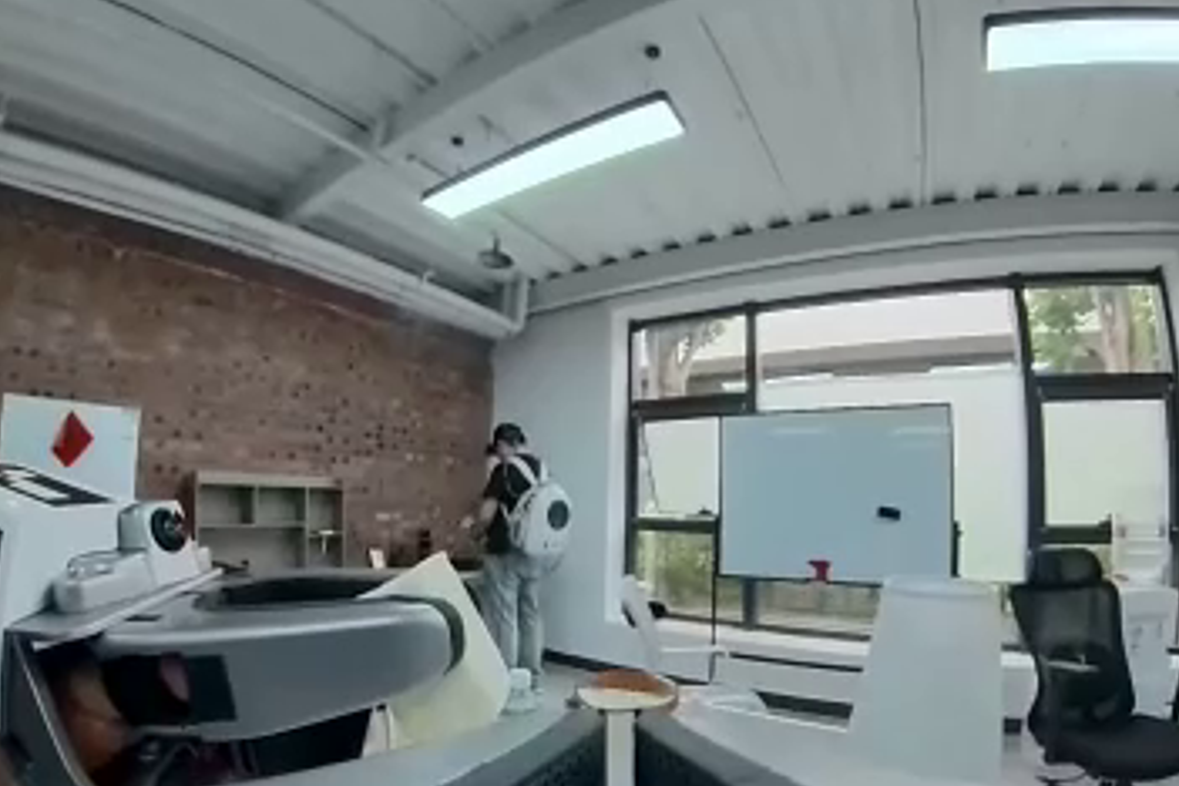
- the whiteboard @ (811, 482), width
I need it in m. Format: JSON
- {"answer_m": 1.18}
